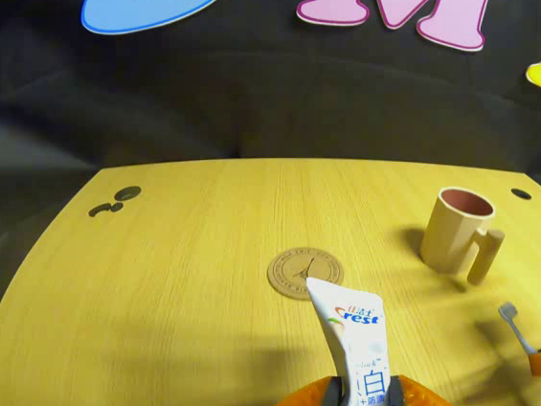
Of the point at (252, 158) and the point at (158, 201), the lower depth value goes to the point at (158, 201).
The distance from the camera to the point at (358, 196) is 0.501 metres.
From where the picture was taken, the point at (146, 110) is about 0.538 metres away.
Checking the point at (340, 107) against the point at (150, 335), the one with less depth is the point at (150, 335).
